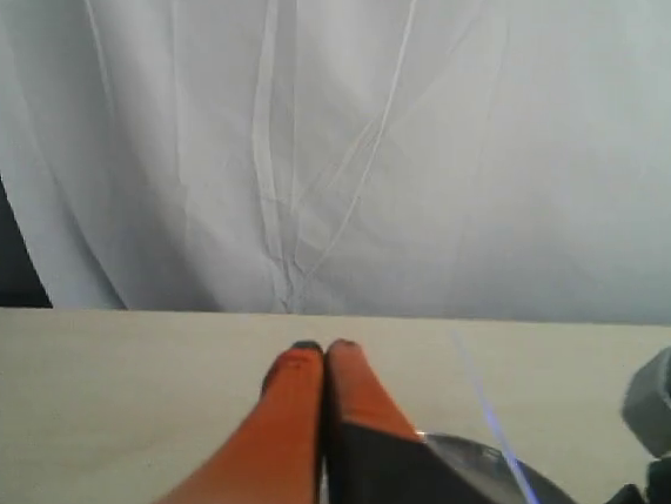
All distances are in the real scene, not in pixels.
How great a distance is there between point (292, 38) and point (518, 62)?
0.992 feet

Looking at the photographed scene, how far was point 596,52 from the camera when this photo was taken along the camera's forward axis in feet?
2.535

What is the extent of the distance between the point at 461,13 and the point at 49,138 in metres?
0.570

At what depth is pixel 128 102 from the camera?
742mm

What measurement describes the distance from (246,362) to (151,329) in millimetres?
125

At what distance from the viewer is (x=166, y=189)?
802 mm

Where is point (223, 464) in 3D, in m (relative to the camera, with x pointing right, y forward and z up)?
(-0.014, 0.073, -0.026)

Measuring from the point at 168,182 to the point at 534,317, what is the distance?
0.621 metres

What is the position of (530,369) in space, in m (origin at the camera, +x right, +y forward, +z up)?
(0.233, 0.709, -0.140)

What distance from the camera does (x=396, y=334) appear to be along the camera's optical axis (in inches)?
28.97

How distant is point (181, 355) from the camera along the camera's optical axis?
2.113ft

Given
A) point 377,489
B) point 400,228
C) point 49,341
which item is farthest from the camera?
point 400,228

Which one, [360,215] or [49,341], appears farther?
[360,215]

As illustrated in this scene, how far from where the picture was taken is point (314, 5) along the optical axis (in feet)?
2.332

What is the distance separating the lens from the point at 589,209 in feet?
2.914

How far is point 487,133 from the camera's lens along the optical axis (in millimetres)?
814

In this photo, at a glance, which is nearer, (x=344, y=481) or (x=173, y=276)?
(x=344, y=481)

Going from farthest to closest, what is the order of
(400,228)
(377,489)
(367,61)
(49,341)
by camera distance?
(400,228), (367,61), (49,341), (377,489)

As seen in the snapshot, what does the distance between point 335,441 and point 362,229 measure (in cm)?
78.5

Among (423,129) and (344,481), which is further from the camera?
(423,129)

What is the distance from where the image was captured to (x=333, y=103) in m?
0.778

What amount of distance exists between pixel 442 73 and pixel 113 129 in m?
0.447

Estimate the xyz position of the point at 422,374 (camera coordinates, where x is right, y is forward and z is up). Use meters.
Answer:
(0.099, 0.672, -0.139)
